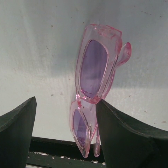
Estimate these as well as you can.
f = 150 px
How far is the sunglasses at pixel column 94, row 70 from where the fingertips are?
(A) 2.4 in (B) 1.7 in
B
